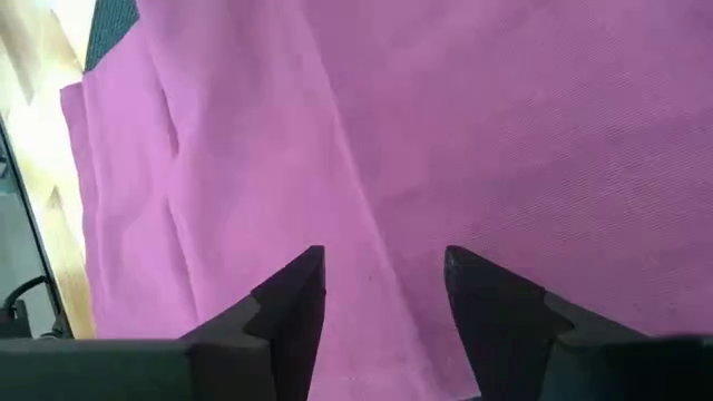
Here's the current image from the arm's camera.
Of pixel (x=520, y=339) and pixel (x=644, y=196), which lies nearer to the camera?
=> That's pixel (x=520, y=339).
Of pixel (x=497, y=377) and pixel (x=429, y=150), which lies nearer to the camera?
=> That's pixel (x=497, y=377).
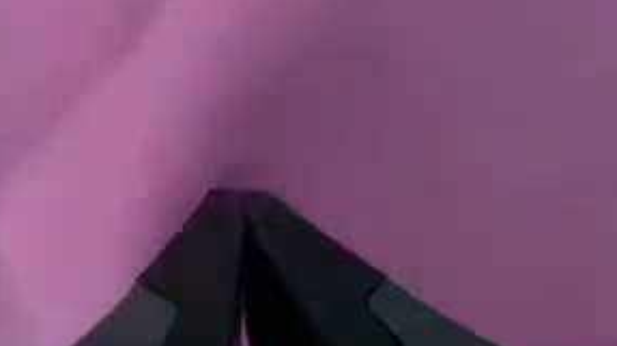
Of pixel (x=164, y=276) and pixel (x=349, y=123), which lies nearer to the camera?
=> That's pixel (x=164, y=276).
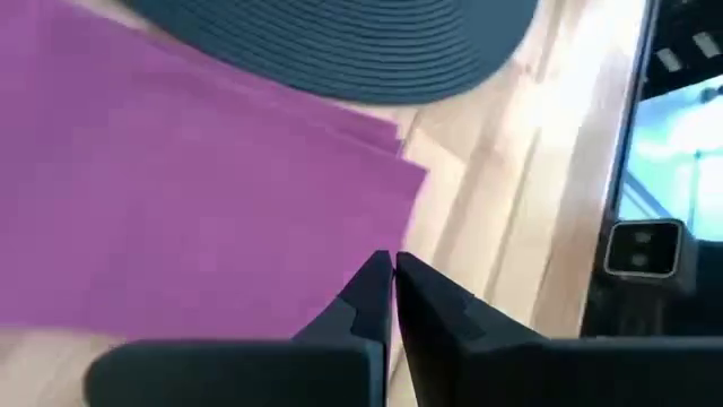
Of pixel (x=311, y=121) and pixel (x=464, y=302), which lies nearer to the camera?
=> That's pixel (x=464, y=302).
